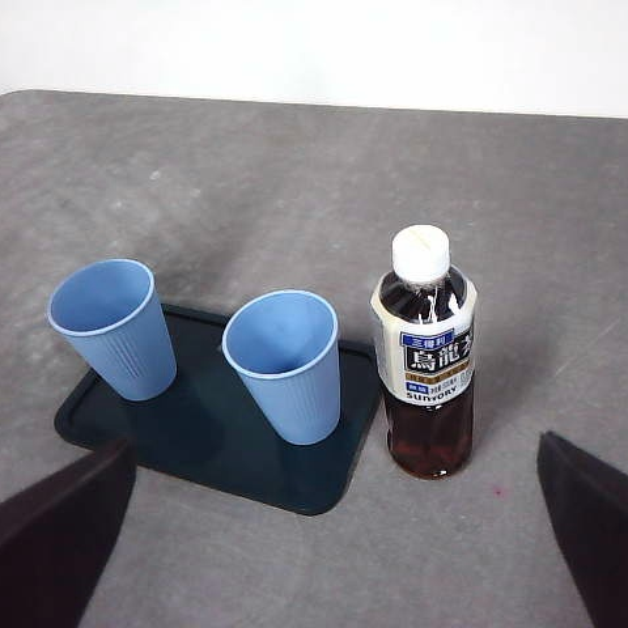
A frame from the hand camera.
To extend this photo's scene beyond the gripper, continuing away from the dark tea bottle @ column 423, row 301, should I add canvas on the left or right edge?
left
To group a napkin with the tray @ column 202, row 432, which side of the photo, left or right, should it be placed on?
left
